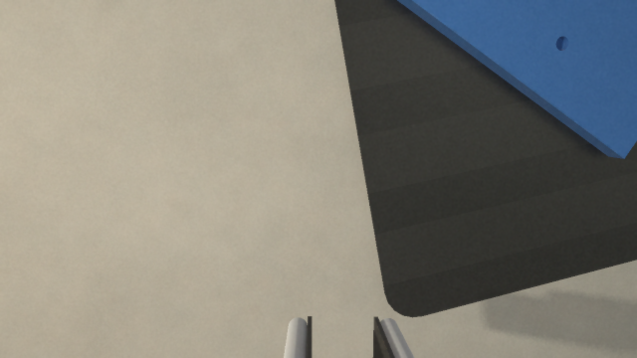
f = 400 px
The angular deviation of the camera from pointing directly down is 14 degrees.
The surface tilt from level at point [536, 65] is 0 degrees.
